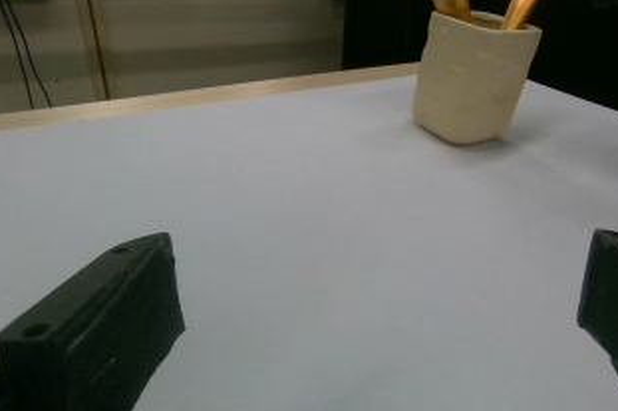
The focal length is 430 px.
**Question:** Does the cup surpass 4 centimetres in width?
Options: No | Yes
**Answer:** Yes

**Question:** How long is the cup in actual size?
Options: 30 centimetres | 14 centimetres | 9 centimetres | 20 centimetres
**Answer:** 14 centimetres

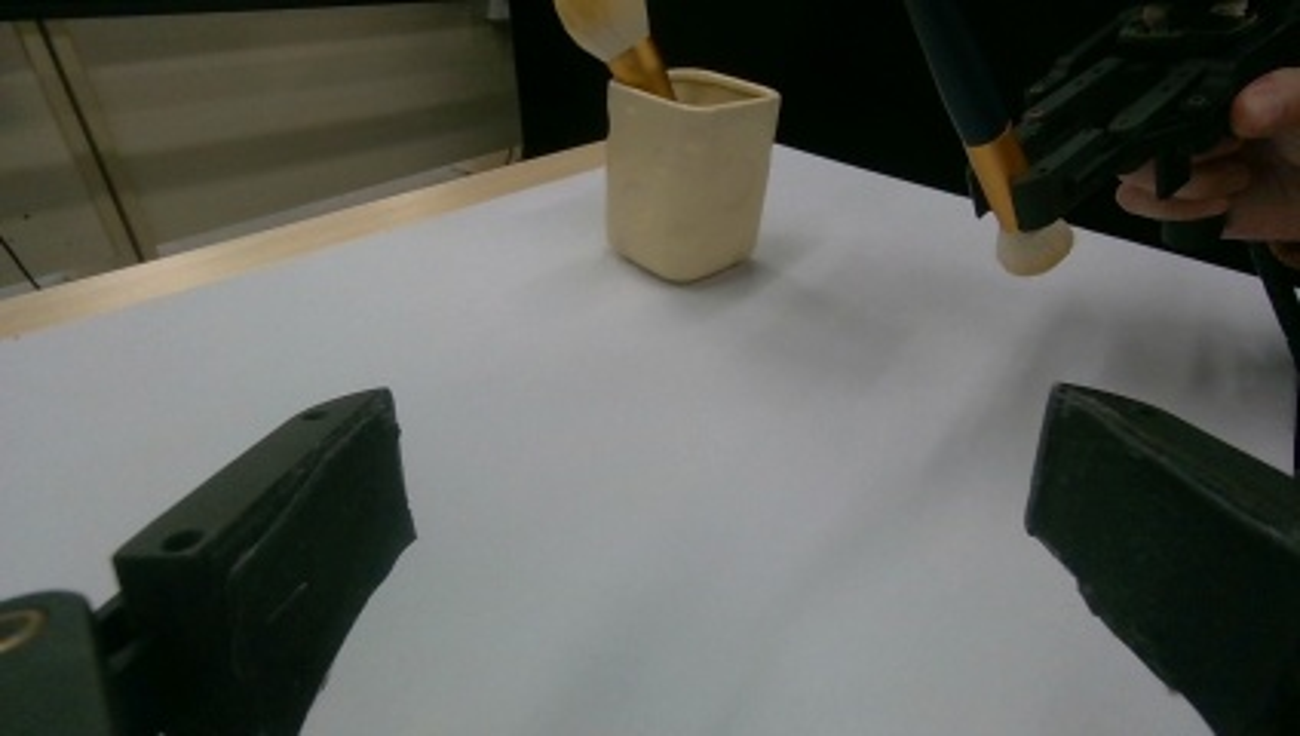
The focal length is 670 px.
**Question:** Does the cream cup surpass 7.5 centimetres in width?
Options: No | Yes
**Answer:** Yes

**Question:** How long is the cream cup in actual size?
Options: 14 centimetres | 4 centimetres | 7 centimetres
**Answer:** 14 centimetres

